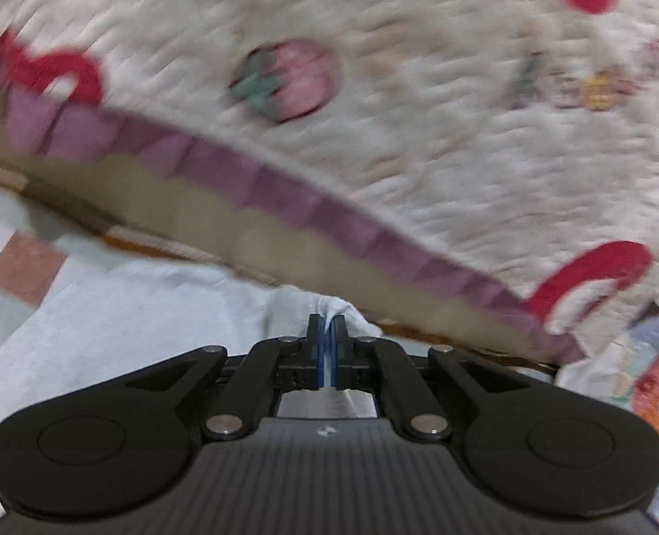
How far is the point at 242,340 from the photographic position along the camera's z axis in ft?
1.016

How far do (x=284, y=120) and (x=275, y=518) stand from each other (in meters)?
0.242

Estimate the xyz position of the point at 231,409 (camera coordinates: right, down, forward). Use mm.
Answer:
(-21, 30, 68)

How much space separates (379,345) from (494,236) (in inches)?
10.06

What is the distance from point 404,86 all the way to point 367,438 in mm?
227

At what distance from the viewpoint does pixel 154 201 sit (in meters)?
0.284

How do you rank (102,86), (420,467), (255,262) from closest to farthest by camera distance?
(420,467)
(102,86)
(255,262)

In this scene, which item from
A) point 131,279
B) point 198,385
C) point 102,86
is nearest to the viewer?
point 198,385

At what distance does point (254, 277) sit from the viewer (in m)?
0.352

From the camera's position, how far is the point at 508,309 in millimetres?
378

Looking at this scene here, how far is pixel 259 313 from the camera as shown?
0.336m

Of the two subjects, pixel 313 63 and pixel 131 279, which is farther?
pixel 131 279

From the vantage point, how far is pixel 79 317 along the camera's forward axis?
23.8cm

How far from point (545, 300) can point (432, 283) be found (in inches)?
5.80

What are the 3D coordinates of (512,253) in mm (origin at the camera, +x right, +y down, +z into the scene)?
(186, -12, 322)

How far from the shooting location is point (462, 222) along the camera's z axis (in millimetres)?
296

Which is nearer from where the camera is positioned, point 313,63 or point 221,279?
point 313,63

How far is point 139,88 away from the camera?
206 millimetres

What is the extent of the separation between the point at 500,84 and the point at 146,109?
0.877 feet

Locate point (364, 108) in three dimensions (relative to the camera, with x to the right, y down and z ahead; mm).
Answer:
(25, -112, 229)

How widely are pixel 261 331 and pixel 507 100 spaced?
292 mm

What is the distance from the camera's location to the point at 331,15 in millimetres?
184
